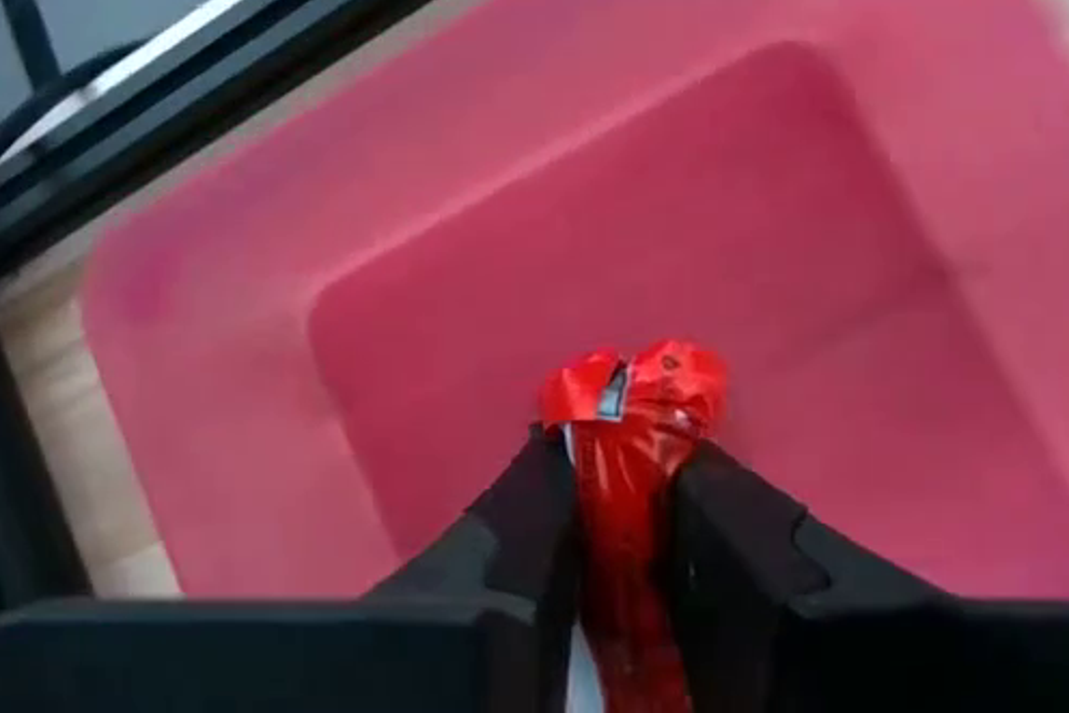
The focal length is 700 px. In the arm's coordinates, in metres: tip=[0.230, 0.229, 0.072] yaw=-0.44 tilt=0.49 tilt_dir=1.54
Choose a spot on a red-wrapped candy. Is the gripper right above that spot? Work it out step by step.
Red-wrapped candy: pixel (634, 423)
Going straight down, the gripper lands at: (616, 453)
Offset right in the picture ≈ 0.005 m
Offset up in the picture ≈ 0.005 m
Picture right, in the arm's axes = (cos(yaw), sin(yaw)) = (cos(-0.44), sin(-0.44)) = (0.905, -0.426)
Picture up, in the arm's axes = (-sin(yaw), cos(yaw)) = (0.426, 0.905)
Move = offset right × picture right + offset up × picture up = 0.005 × (0.905, -0.426) + 0.005 × (0.426, 0.905) = (0.007, 0.002) m
Target = tip + move = (0.230, 0.229) + (0.007, 0.002) = (0.237, 0.231) m
Distance to move = √(0.007² + 0.002²) = 0.007 m
Lined up (within 0.02 m)? 0.007 < 0.02, so yes
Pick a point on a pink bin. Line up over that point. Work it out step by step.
Pink bin: pixel (934, 261)
Going straight down, the gripper lands at: (616, 453)
Offset right in the picture ≈ 0.071 m
Offset up in the picture ≈ 0.042 m
Picture right, in the arm's axes = (cos(yaw), sin(yaw)) = (cos(-0.44), sin(-0.44)) = (0.905, -0.426)
Picture up, in the arm's axes = (-sin(yaw), cos(yaw)) = (0.426, 0.905)
Move = offset right × picture right + offset up × picture up = 0.071 × (0.905, -0.426) + 0.042 × (0.426, 0.905) = (0.082, 0.008) m
Target = tip + move = (0.230, 0.229) + (0.082, 0.008) = (0.312, 0.237) m
Distance to move = √(0.082² + 0.008²) = 0.082 m
Lined up before the move (within 0.02 m)? 0.082 ≥ 0.02, so no
